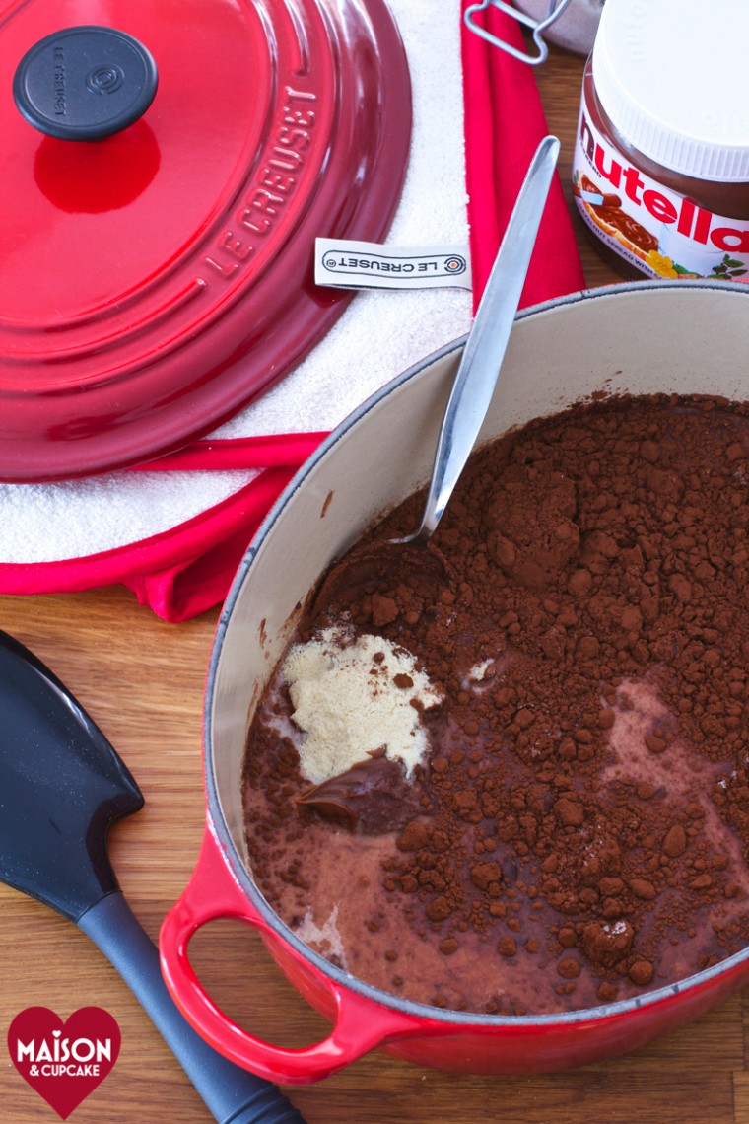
[request] I'd like to know the width of the le creuset fabric tag seen at x=389, y=265.
[reply] 0.6 in
[request] Grasp planning: width of the black lid knob seen at x=85, y=82?
(A) 20.9 in
(B) 9.5 in
(C) 2.0 in
(D) 4.4 in
[reply] C
[request] real length of the le creuset fabric tag seen at x=389, y=265?
(A) 1.2 in
(B) 2.2 in
[reply] B
